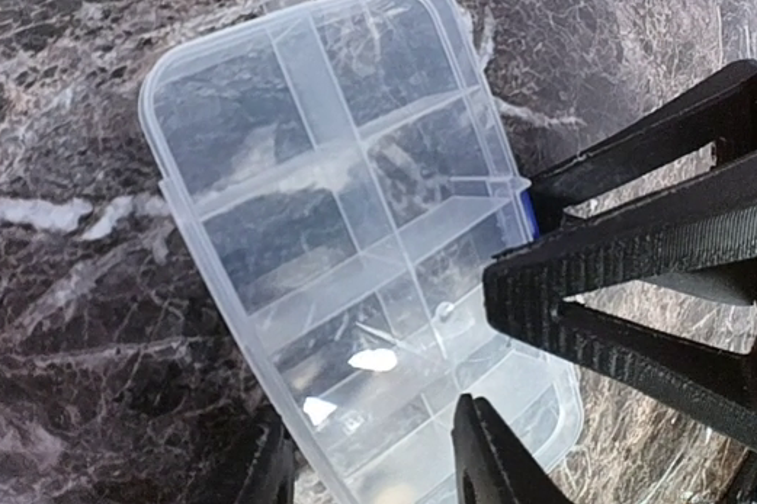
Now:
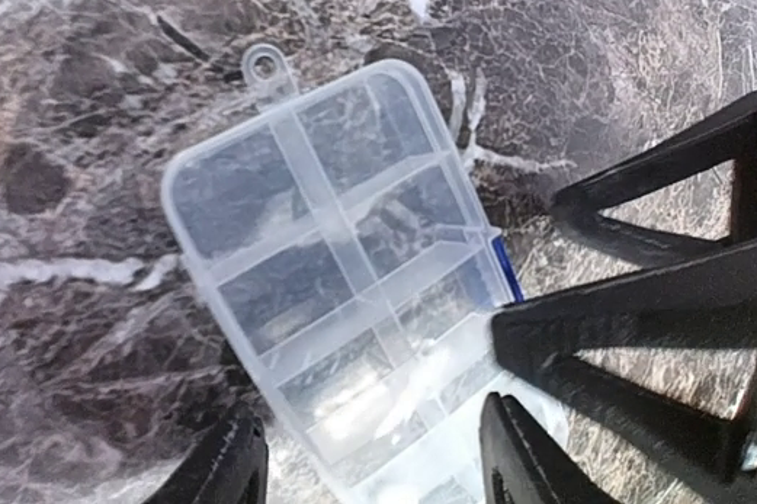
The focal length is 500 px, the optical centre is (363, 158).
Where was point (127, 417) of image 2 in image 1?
[69, 398]
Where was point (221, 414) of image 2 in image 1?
[184, 398]
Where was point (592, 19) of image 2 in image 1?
out of view
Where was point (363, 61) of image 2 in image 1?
out of view
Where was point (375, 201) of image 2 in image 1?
[375, 142]
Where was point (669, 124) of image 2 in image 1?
[673, 92]
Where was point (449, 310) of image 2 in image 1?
[452, 276]
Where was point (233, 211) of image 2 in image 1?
[203, 146]
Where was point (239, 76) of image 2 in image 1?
out of view
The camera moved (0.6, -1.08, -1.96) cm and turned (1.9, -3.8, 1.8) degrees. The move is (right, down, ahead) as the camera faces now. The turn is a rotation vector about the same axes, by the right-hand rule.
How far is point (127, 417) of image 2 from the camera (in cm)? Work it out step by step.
Same point in image 1: (69, 398)
Lens distortion: too large to triangulate
Depth ≈ 9.9 cm
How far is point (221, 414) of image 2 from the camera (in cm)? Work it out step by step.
Same point in image 1: (184, 398)
Lens distortion: too large to triangulate
Depth ≈ 10.9 cm
